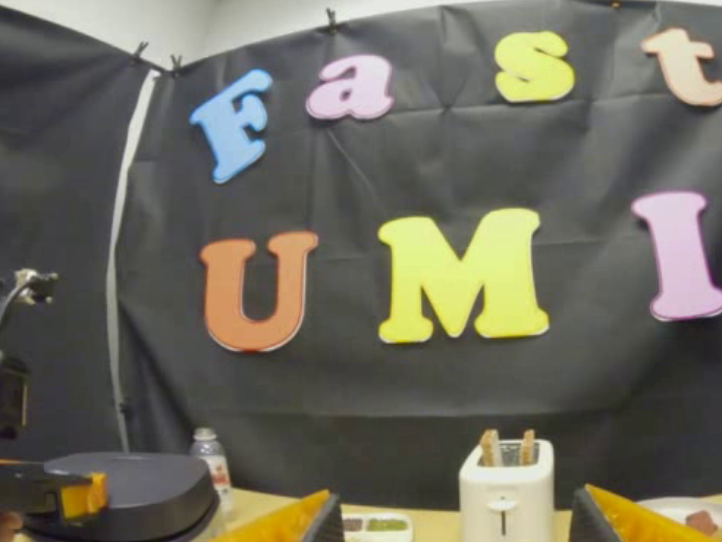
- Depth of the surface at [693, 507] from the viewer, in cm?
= 51.1
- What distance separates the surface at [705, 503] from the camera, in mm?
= 505
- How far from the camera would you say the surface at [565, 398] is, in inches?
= 31.8
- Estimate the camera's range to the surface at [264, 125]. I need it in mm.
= 1185
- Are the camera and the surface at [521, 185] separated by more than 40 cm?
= yep
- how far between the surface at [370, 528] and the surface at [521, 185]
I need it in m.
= 0.812
